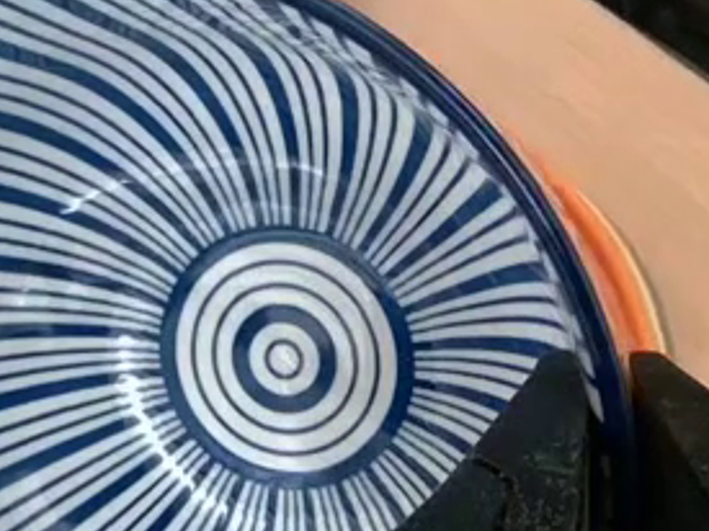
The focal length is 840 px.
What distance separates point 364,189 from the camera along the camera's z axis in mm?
127

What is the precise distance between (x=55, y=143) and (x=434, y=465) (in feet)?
0.25

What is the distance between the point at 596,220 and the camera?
0.800ft

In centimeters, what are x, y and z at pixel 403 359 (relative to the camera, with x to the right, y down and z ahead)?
(0.8, 1.5, 13.3)

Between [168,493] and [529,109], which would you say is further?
[529,109]

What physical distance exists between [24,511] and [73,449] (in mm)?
12

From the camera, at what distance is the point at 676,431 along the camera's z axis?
76mm

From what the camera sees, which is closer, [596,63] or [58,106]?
[58,106]

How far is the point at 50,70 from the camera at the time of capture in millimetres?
132

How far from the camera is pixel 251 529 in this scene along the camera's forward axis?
14.1 cm

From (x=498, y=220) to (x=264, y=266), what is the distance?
0.04m

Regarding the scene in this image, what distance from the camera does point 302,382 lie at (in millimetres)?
139

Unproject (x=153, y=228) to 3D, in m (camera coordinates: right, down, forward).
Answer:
(-0.031, -0.006, 0.143)

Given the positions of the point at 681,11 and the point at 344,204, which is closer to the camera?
the point at 344,204

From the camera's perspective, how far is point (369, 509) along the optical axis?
135 mm

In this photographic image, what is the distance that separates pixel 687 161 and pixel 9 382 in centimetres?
18.5

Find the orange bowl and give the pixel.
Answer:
[607, 266]

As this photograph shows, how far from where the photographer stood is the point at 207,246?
0.14 meters
